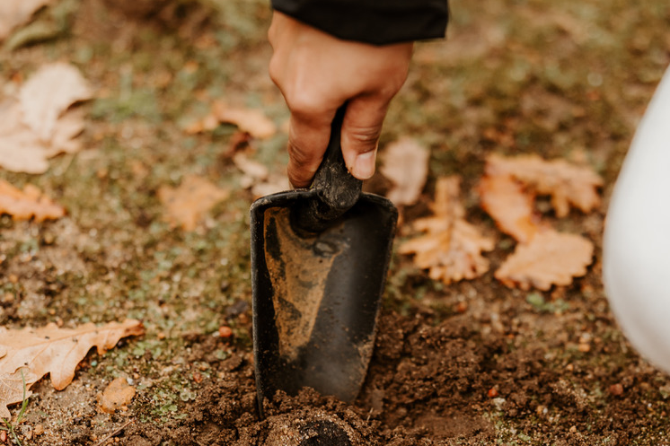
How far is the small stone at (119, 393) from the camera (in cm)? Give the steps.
Endpoints: (126, 379), (101, 409)
True size ~ 9.4 cm
Size in pixels = sqrt((126 - 101)**2 + (409 - 379)**2) = 39 px
Focal length ~ 770 px
Depth = focal length * true size / size in pixels = 770 * 9.4 / 39 = 185.6 cm
